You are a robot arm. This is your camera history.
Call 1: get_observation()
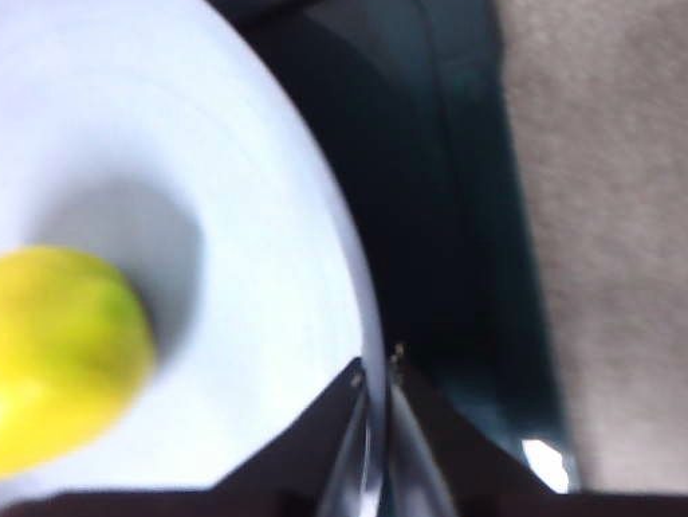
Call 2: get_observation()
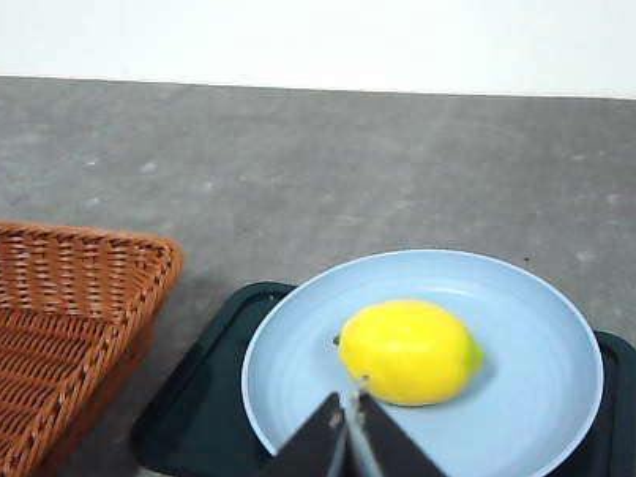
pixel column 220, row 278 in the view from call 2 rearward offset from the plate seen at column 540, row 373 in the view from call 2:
13.5cm
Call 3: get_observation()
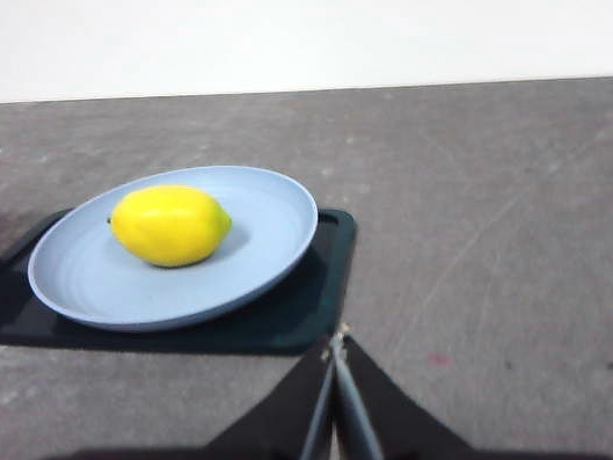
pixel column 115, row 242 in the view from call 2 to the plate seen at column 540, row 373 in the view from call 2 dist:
27.6cm
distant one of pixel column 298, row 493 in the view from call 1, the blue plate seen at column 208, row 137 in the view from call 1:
the blue plate seen at column 208, row 137 in the view from call 1
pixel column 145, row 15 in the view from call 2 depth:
84.4cm
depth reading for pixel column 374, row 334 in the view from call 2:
37.2cm
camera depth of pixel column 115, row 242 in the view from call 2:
46.7cm
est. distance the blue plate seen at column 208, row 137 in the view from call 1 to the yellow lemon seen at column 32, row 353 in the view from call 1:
6.1cm
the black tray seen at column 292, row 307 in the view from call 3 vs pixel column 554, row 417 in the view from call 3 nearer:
pixel column 554, row 417 in the view from call 3
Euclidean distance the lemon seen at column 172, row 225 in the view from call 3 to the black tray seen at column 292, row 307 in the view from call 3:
9.7cm
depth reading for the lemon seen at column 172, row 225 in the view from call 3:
34.9cm
